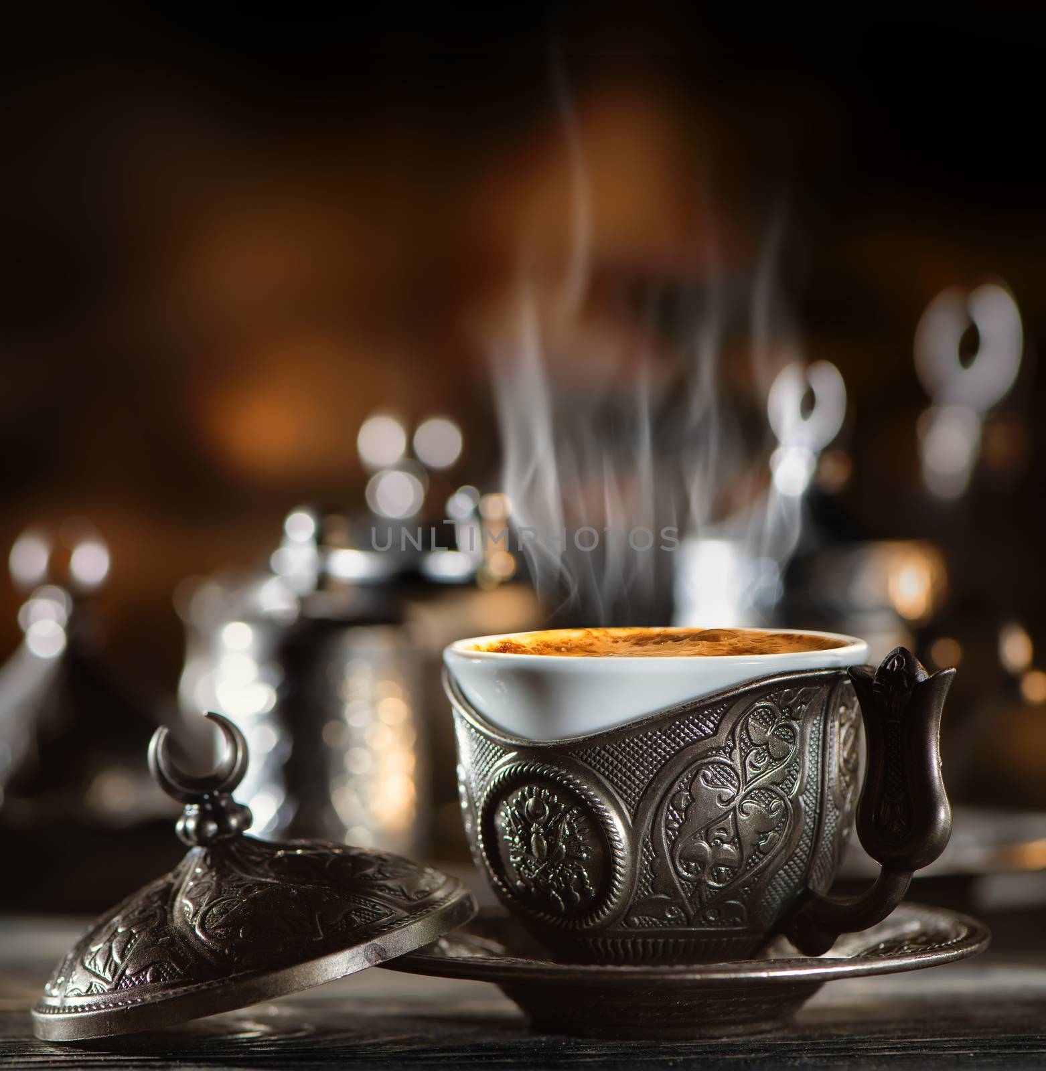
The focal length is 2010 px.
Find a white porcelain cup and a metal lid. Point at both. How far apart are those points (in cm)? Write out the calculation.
White porcelain cup: at (614, 680), depth ≈ 30.7 cm
Metal lid: at (238, 917), depth ≈ 29.8 cm
Offset in the image plane ≈ 6.6 cm
Depth offset = 30.7 − 29.8 = 0.9 cm
Total distance = √(offset in the image plane² + depth offset²) = √(6.6² + 0.9²) = 6.7 cm
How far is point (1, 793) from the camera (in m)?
0.540
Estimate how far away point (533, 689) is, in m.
0.313
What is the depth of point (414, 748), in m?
0.493
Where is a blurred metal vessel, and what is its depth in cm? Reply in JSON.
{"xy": [340, 679], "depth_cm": 47.7}
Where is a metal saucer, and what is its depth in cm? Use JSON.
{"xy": [687, 985], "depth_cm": 29.3}
